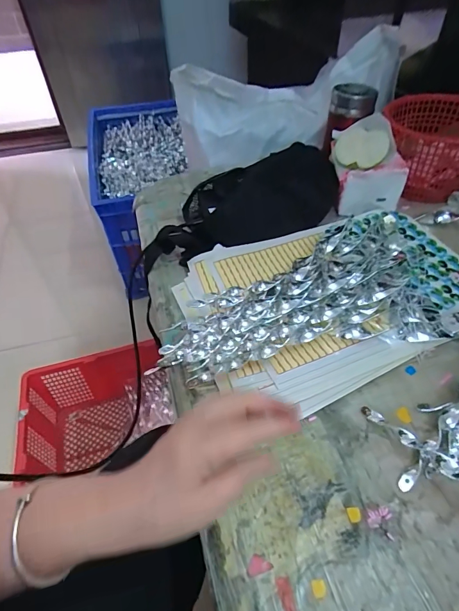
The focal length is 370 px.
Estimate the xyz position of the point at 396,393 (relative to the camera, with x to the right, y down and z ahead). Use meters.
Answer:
(0.173, 0.092, 0.387)

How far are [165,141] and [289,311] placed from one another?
1241 millimetres

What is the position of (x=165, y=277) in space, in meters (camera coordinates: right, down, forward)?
(-0.089, -0.039, 0.518)

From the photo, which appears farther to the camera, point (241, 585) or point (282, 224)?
point (282, 224)

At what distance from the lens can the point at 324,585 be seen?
282 millimetres

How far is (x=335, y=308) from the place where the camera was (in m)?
0.411

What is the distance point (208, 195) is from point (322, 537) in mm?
459

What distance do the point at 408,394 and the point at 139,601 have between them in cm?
37.8

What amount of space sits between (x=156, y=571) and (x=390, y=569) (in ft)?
0.908

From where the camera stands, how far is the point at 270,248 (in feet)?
1.755

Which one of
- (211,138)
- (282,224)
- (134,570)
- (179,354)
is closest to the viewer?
(179,354)

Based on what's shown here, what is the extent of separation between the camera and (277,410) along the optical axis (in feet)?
0.868

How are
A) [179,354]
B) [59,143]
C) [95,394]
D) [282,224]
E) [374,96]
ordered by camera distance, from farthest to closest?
[59,143], [95,394], [374,96], [282,224], [179,354]

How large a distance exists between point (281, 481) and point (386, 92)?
0.779 meters

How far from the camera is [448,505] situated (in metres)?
0.317

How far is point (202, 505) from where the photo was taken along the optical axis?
0.785 ft

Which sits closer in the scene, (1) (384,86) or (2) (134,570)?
(2) (134,570)

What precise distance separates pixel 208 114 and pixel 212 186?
29.6 centimetres

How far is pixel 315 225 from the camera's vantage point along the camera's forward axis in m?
0.572

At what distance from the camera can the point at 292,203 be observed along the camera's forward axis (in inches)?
21.99

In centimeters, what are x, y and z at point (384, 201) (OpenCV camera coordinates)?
(24.8, -16.6, 59.4)

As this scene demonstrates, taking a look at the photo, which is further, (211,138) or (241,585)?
(211,138)

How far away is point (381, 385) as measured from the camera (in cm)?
39.3
